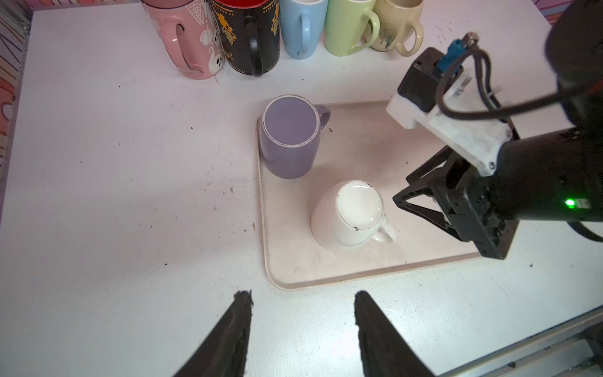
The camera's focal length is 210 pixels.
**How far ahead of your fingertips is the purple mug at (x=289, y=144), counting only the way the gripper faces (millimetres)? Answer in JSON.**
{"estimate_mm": 190}

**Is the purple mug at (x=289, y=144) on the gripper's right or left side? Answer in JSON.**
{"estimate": "left"}

